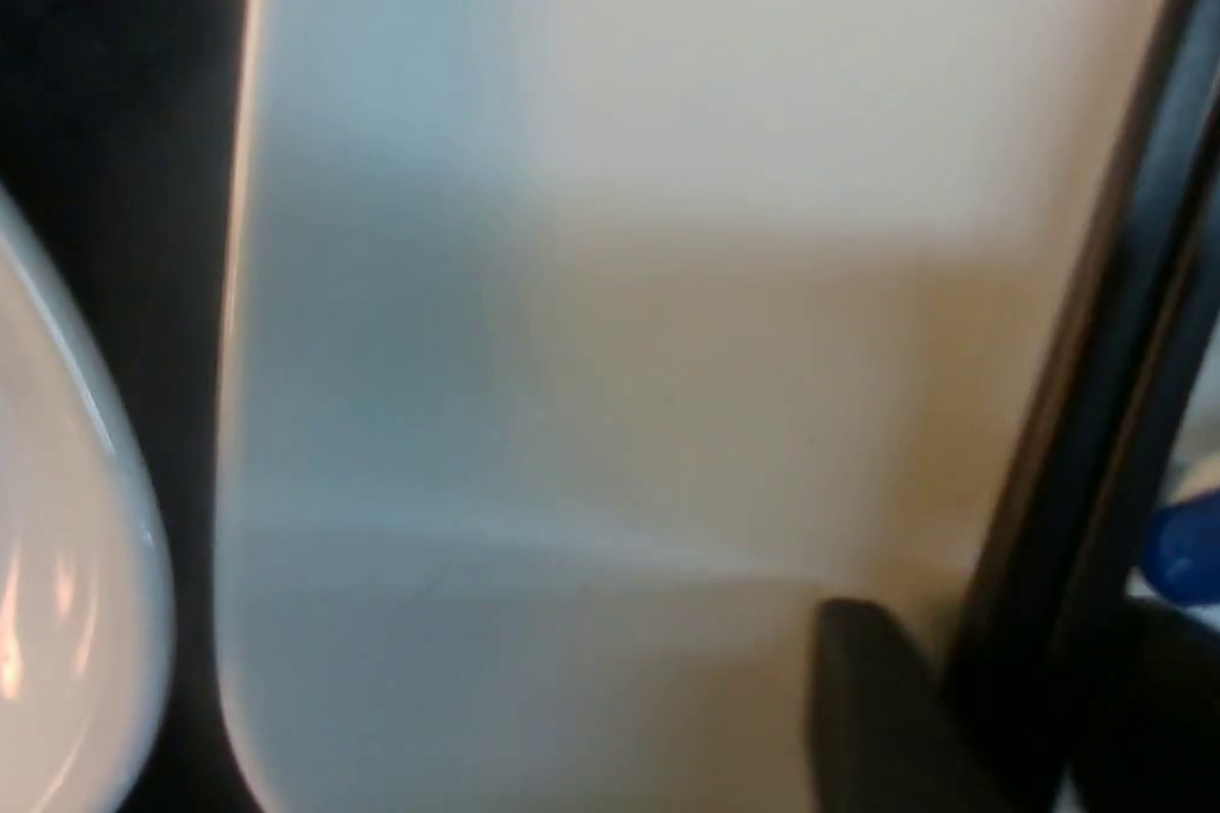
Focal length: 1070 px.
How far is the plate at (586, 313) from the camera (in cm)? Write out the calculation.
True size ~ 8.1 cm
Opposite edges: (223, 385), (1029, 385)
Size in pixels = 1029 - 223 = 806 px
Distance from the camera = focal length * true size / size in pixels = 1070 * 8.1 / 806 = 10.8 cm
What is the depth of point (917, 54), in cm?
10.2
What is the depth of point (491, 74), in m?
0.103
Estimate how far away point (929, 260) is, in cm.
10.7
